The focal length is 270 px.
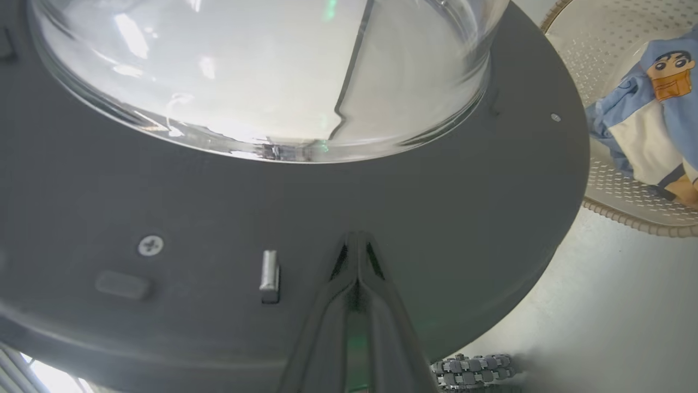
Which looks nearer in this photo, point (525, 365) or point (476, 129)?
point (476, 129)

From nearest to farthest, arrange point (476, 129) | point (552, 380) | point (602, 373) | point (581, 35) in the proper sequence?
point (476, 129) < point (581, 35) < point (602, 373) < point (552, 380)

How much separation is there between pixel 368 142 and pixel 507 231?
0.275ft

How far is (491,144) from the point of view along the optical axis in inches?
6.13

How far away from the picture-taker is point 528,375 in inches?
19.65

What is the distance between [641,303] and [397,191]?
447 millimetres

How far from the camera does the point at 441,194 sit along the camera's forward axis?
13.4cm

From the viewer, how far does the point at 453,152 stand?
0.148 metres

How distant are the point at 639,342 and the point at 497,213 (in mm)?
419

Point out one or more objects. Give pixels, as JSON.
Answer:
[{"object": "glass bulge", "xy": [262, 70]}]

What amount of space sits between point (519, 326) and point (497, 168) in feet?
1.816

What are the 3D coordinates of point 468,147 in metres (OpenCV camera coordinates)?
(0.067, -0.028, 0.151)

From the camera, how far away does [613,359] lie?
1.215 feet

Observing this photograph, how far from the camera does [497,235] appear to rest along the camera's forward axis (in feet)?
0.434

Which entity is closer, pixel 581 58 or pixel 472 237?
pixel 472 237

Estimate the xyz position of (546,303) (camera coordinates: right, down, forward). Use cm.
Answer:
(35.8, 19.2, 48.3)

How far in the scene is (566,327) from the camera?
17.43 inches

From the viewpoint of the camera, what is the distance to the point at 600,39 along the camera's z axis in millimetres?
323
